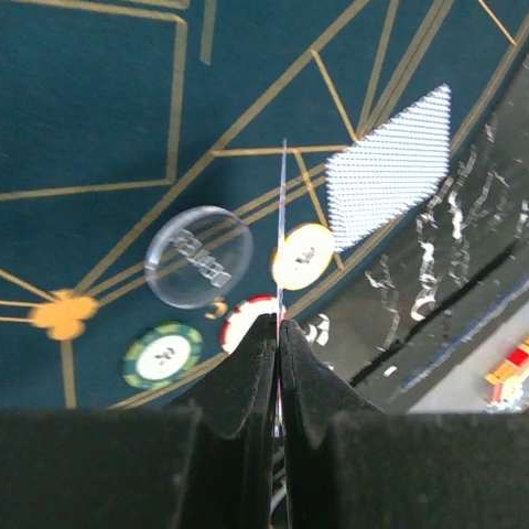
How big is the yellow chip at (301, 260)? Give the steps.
Actual size ≈ 4.2 cm
Endpoints: (285, 290), (321, 224)
Size in pixels = √((321 - 285)² + (290 - 224)²) = 75 px
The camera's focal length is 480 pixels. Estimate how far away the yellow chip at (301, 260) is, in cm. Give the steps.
Distance from the camera = focal length × actual size / size in pixels = 480 × 4.2 / 75 = 26.9 cm
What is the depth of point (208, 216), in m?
0.21
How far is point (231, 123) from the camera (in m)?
0.19
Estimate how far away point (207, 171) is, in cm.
19.8
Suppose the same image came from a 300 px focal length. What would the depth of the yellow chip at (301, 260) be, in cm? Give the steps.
Distance from the camera = focal length × actual size / size in pixels = 300 × 4.2 / 75 = 16.8 cm
